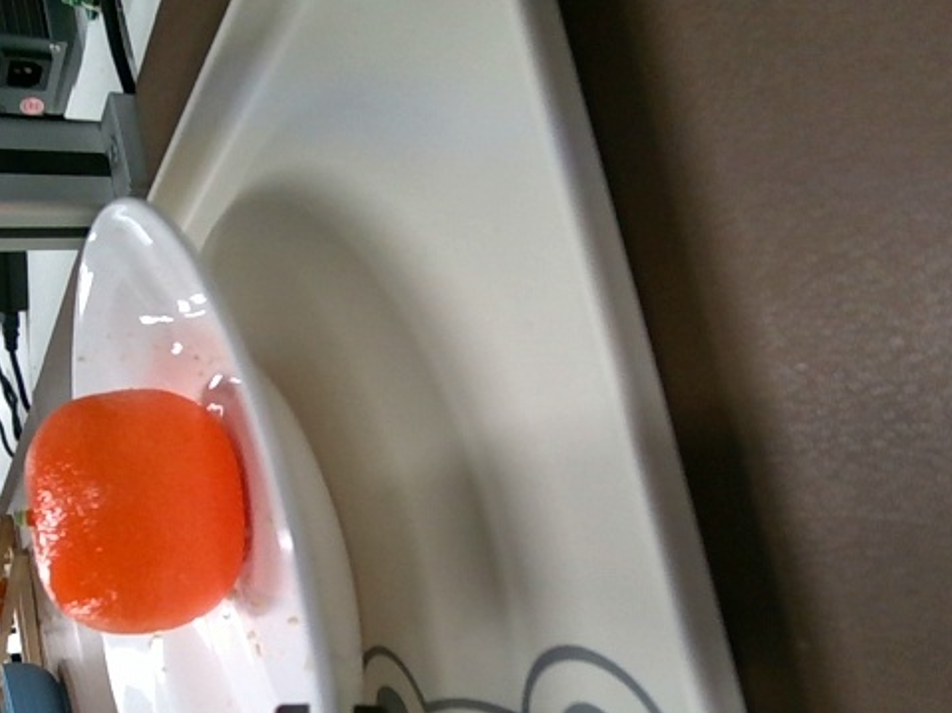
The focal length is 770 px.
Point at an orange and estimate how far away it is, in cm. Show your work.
Position in the image: (132, 471)
Edges: (123, 392), (152, 631)
Size in the image = sqrt((152 - 123)**2 + (631 - 392)**2) = 241 px
Actual size ~ 6.3 cm
Distance from the camera = focal length * actual size / size in the image = 770 * 6.3 / 241 = 20.1 cm
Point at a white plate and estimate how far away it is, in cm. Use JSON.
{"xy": [199, 690], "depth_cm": 26.8}
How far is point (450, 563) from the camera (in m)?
0.151
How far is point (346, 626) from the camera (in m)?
0.164
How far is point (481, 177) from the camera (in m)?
0.127
